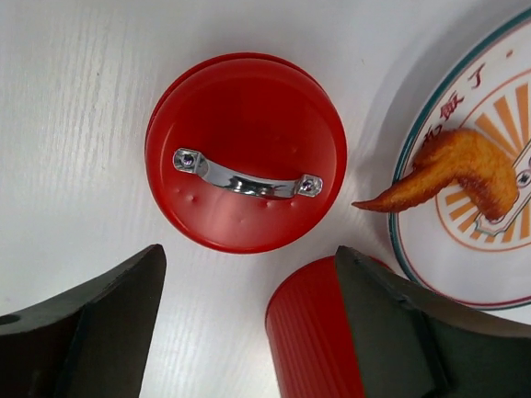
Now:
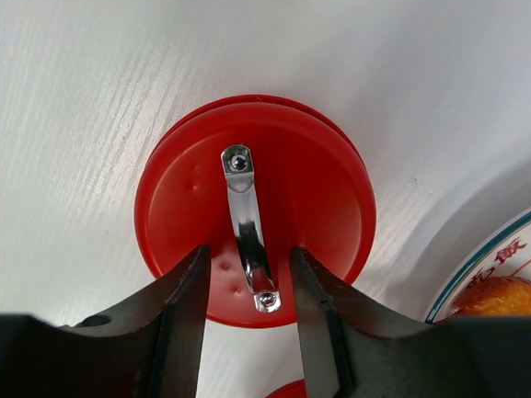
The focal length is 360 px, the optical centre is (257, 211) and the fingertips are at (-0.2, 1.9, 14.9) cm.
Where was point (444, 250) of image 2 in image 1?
[401, 115]
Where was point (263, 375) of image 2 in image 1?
[270, 269]
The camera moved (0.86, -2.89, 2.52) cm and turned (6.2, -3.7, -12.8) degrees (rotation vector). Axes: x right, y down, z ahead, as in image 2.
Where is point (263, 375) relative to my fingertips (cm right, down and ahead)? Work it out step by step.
In image 1: (270, 269)
Lens distortion: small
With the camera's turn undone = (270, 269) rotated by (-6.2, 3.7, 12.8) degrees = (276, 314)
Parallax in y = 314 - 375 = -61 px
Pixels from centre = 314 - 211 = 103 px
Depth = (focal length × move down - pixels from centre × move ahead) / parallax = (360 × (-2.89) - 103 × 2.52) / (-61) = (-1040.4 - 259.56) / (-61) = -1299.96 / (-61) = 21.3 cm
Right of the camera = (x - centre x) × depth / focal length = (263 - 257) × 21.3 / 360 = 0.4 cm
Down from the camera = (y - centre y) × depth / focal length = (375 - 211) × 21.3 / 360 = 9.7 cm
From the fingertips = (right, down, depth) - fingertips = (0.4, 9.7, 21.3) - (-0.2, 1.9, 14.9) = (0.6, 7.8, 6.4) cm
Is that point where the fingertips would close? no
